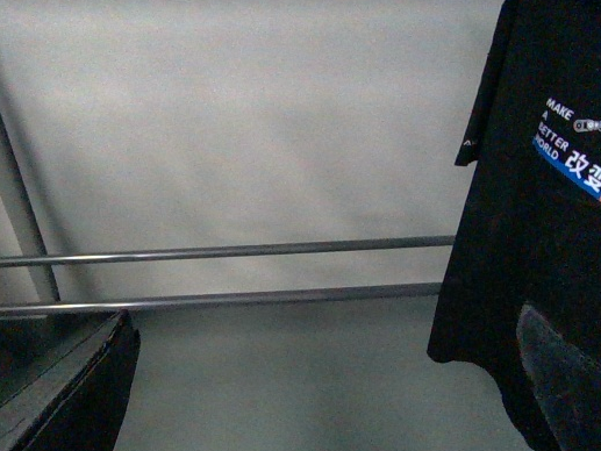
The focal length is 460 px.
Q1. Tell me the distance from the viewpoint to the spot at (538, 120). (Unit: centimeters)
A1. 63.8 centimeters.

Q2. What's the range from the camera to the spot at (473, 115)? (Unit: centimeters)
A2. 72.2 centimeters.

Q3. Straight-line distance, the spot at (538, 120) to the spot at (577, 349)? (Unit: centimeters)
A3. 64.0 centimeters.

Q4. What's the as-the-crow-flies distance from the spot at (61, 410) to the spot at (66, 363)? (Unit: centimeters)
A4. 1.1 centimeters.

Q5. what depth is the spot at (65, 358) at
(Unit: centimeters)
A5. 8.2 centimeters.

